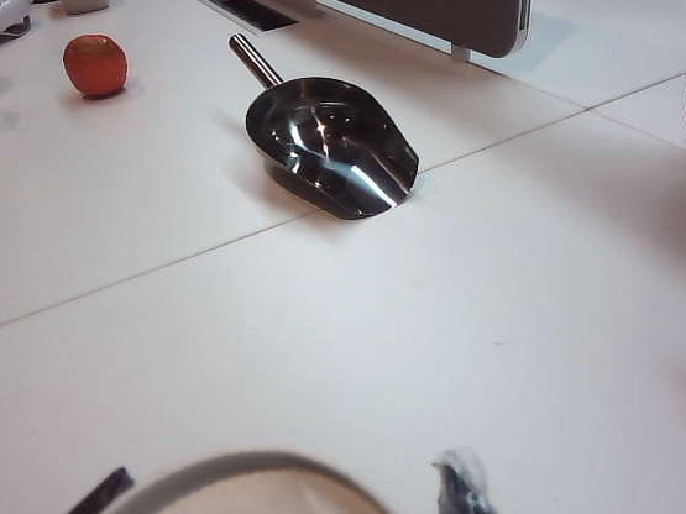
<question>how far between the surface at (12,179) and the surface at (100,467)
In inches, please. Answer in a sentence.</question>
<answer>Measured point to point, the surface at (12,179) and the surface at (100,467) are 14.6 inches apart.</answer>
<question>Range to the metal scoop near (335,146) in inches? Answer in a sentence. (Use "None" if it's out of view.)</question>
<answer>Relative to the camera, the metal scoop near (335,146) sits at a depth of 19.6 inches.</answer>
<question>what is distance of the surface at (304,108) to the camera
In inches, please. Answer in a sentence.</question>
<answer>The range from the camera to the surface at (304,108) is 20.4 inches.</answer>
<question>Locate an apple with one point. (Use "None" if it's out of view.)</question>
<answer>(95,64)</answer>
